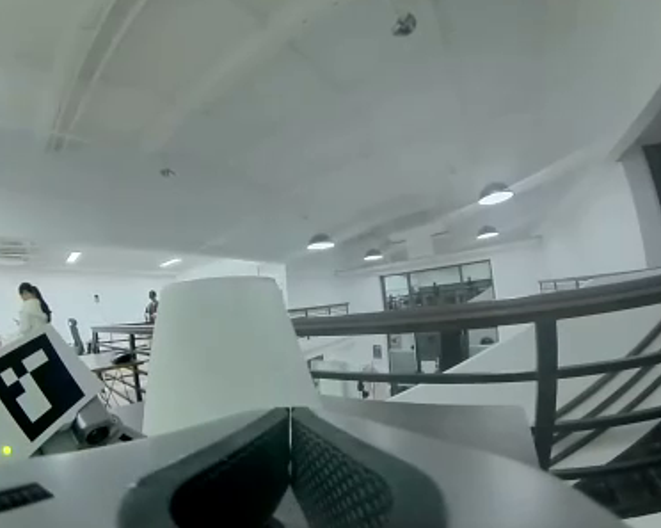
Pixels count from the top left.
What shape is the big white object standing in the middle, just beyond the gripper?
It is a cone with its top cut off flat, wider at the bottom than at the top.
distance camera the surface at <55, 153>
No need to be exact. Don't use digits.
Eight feet
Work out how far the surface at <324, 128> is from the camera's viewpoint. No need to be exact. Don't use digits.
Twelve feet
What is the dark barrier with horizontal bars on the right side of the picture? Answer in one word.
Railing
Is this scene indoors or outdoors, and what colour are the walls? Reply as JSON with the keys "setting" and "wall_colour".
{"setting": "indoors", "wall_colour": "white"}
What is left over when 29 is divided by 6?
A remainder of 5
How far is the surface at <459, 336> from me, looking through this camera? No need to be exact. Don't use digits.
Twenty-two feet
